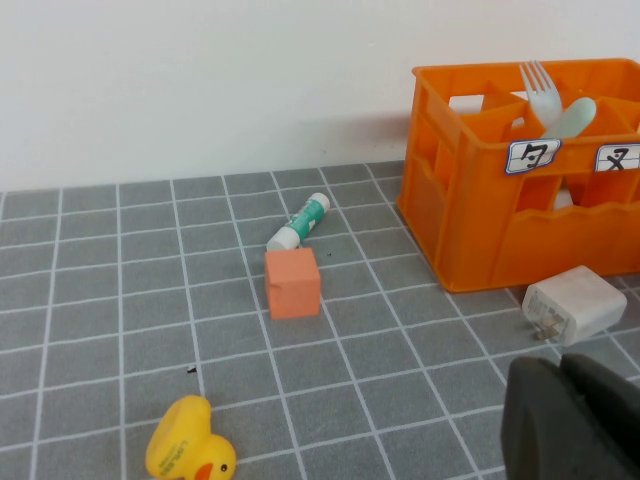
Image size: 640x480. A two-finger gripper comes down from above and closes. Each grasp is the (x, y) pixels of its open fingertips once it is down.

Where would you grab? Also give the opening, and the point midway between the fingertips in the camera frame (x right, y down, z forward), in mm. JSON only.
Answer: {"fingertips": [[252, 297], [328, 289]], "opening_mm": 59, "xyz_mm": [-19, 34, 459]}

